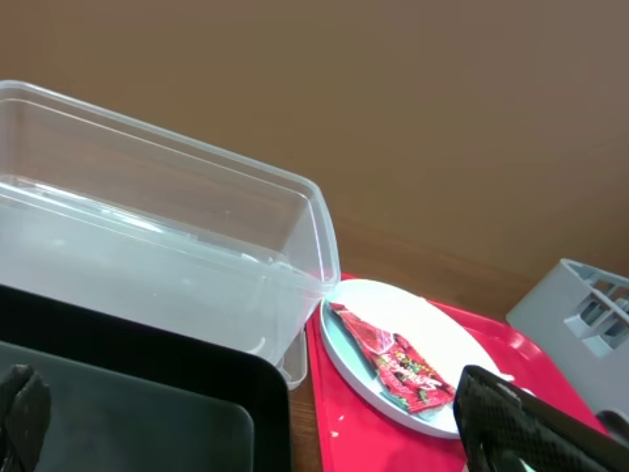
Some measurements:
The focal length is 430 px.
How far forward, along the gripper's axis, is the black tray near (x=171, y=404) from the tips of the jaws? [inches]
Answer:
5.2 in
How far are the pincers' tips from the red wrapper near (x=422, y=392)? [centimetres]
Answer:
28.4 cm
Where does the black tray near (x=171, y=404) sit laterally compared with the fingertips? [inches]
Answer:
Left by 2.1 in
